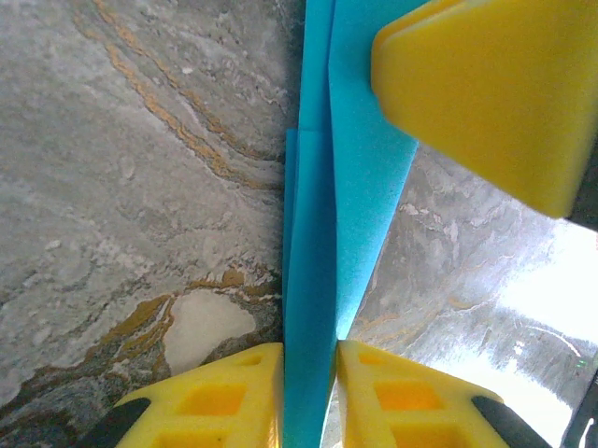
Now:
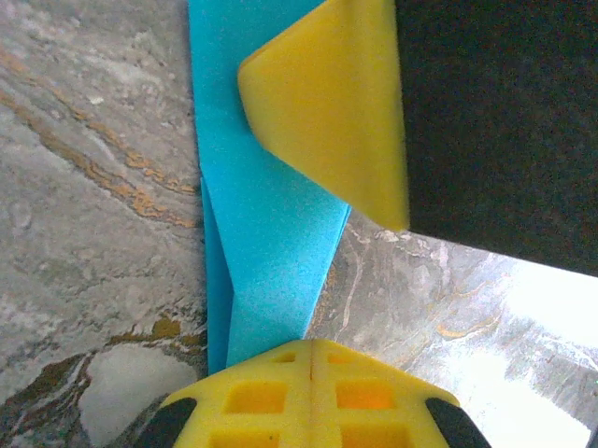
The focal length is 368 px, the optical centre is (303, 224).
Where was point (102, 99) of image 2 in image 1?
[191, 70]
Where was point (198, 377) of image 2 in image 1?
[255, 326]
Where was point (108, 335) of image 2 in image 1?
[188, 280]
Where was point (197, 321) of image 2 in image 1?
[257, 273]
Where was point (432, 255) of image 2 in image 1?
[445, 230]
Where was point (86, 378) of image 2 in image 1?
[170, 317]
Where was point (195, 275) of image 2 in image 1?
[257, 232]
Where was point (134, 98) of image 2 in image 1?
[215, 70]
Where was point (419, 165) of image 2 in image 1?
moved
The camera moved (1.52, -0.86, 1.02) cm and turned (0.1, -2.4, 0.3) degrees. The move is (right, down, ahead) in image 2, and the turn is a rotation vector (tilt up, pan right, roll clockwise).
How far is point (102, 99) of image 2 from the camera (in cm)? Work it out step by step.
Match in image 1: (191, 70)
Lens distortion: small
With the camera's turn undone = (191, 70) rotated by (-0.1, 2.4, -0.3) degrees = (207, 73)
Shift in x = 207 - 102 = 105 px
Pixels from centre = 207 - 303 = -96 px
Depth = (focal length · move right - pixels from centre · move ahead) / shift = (368 · 1.52 - (-96) · 1.02) / 105 = (559.36 - (-97.92)) / 105 = 657.28 / 105 = 6.3 cm
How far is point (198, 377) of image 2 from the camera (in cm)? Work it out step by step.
Match in image 1: (255, 326)
Lens distortion: small
With the camera's turn undone = (255, 326) rotated by (-0.1, 2.4, -0.3) degrees = (271, 326)
Shift in x = 271 - 198 = 73 px
Pixels from centre = 271 - 303 = -32 px
Depth = (focal length · move right - pixels from centre · move ahead) / shift = (368 · 1.52 - (-32) · 1.02) / 73 = (559.36 - (-32.64)) / 73 = 592 / 73 = 8.1 cm
